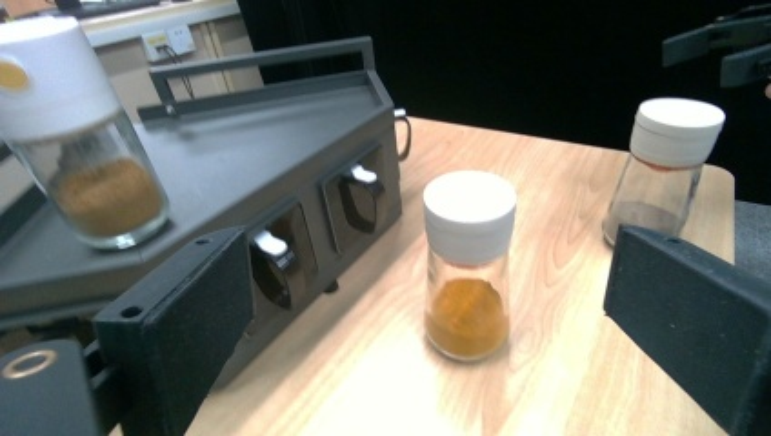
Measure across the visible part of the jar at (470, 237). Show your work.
True size: about 15.0 cm
Endpoints: (470, 171), (470, 360)
Size in pixels = 360 - 171 = 189 px
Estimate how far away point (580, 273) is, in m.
0.408
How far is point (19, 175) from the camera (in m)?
1.297
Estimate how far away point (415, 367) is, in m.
0.336
